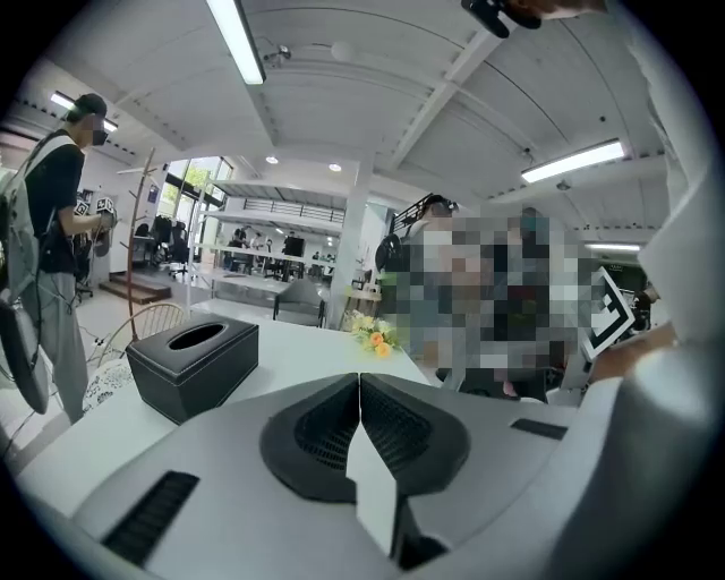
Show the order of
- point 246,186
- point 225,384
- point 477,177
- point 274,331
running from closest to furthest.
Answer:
1. point 225,384
2. point 274,331
3. point 246,186
4. point 477,177

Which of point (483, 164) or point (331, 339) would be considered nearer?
point (331, 339)

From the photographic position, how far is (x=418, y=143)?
1.825 m

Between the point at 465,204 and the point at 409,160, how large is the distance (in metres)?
1.315

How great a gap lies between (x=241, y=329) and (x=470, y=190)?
3755 millimetres

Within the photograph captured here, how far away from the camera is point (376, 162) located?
2262 millimetres

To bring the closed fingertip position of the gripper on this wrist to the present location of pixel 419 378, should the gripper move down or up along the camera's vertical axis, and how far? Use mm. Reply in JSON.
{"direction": "down", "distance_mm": 169}

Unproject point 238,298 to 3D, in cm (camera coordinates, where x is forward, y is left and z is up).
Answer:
(269.9, 221.0, -13.1)

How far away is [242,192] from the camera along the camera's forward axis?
1913 millimetres

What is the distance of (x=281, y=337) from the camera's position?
487 millimetres

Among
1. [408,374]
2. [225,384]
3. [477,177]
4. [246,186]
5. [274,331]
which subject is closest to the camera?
[225,384]

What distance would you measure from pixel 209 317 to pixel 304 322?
1386 millimetres

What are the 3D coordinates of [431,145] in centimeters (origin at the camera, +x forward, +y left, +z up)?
(180.1, -94.3, 197.4)

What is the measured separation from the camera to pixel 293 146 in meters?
2.066

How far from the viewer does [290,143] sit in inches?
80.38

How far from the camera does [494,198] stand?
2.479m

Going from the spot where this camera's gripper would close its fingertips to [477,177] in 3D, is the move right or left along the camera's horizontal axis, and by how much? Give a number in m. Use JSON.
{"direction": "right", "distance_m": 1.867}

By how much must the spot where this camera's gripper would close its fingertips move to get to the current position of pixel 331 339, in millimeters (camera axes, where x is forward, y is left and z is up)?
(436, 106, -105)

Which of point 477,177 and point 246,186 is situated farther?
point 477,177

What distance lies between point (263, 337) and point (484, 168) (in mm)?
3206

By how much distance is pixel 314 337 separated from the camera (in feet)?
1.772

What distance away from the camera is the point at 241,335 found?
0.261m

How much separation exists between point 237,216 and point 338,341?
215.4cm

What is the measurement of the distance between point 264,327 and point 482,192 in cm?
376.7

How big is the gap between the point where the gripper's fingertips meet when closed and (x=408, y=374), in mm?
362

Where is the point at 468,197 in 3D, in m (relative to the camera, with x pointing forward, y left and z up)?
(2.624, -1.979, 1.732)
